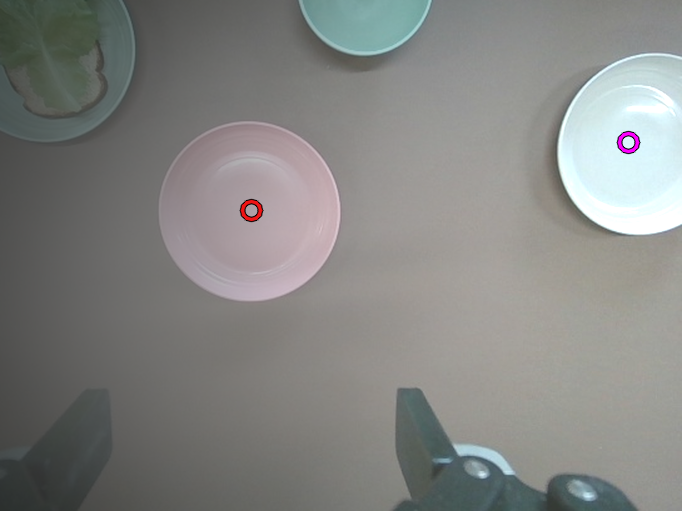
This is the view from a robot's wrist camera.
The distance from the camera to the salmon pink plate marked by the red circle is 55.0 cm.
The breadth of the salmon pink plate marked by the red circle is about 19.8 cm.
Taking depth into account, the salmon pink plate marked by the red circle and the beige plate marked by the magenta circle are 42.8 cm apart.
